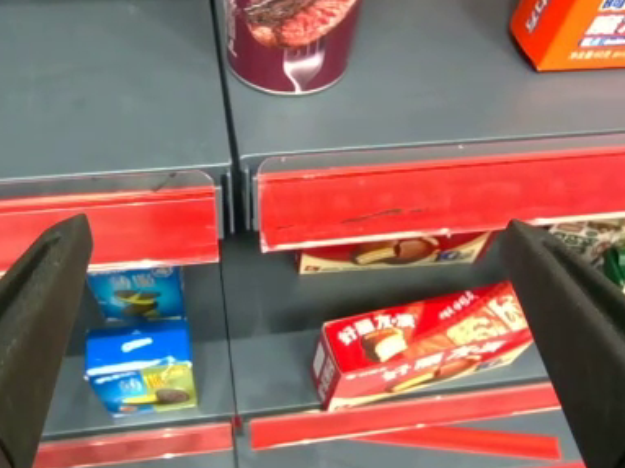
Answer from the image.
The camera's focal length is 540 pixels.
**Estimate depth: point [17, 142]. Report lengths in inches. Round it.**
10 in.

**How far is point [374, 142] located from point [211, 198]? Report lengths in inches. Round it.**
3 in.

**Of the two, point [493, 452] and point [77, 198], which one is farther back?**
Point [493, 452].

